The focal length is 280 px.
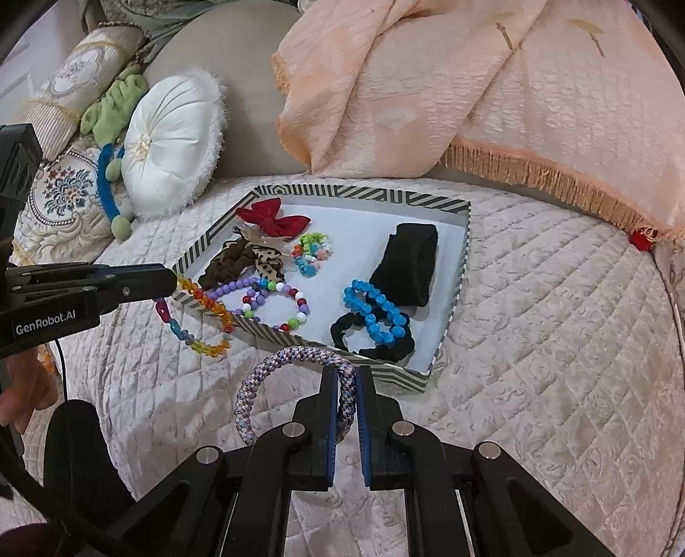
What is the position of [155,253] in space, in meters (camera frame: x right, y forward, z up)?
(-0.350, 0.437, 0.056)

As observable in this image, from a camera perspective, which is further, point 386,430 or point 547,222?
point 547,222

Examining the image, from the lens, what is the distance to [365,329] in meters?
0.241

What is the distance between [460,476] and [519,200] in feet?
1.361

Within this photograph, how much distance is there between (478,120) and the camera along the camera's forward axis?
312mm

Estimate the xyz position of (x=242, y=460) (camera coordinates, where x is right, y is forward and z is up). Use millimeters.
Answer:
(-29, 63, -51)

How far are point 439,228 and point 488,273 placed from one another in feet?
0.285

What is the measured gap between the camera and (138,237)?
1.685 ft

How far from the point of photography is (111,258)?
0.496 meters

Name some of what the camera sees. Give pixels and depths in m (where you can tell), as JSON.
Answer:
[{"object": "purple braided bracelet", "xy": [293, 363]}, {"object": "multicolour crystal bracelet", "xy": [203, 318]}, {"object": "striped-rim tray", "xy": [453, 309], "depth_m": 0.199}]

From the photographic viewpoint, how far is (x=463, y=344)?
21.5cm

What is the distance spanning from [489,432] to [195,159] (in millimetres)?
632

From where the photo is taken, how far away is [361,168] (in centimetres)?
44.7

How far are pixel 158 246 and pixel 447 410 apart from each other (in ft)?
1.764

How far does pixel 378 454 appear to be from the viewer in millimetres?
66

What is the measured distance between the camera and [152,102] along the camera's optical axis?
1.452 ft

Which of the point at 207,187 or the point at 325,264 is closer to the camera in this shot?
the point at 325,264

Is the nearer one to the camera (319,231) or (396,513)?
(396,513)
